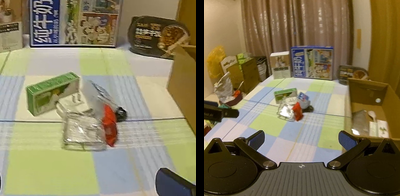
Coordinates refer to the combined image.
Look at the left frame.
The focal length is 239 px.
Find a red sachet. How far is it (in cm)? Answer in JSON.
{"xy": [109, 126], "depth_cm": 41.4}
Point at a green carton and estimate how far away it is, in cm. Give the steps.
Position in the image: (51, 96)
Edges: (27, 102), (79, 85)
Size in the image = sqrt((79 - 27)^2 + (102 - 85)^2) = 55 px
Physical size ≈ 11.7 cm
Depth = focal length * physical size / size in the image = 239 * 11.7 / 55 = 50.8 cm
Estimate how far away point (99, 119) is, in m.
0.443
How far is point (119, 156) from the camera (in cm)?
41.5
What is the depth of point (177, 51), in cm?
51.8
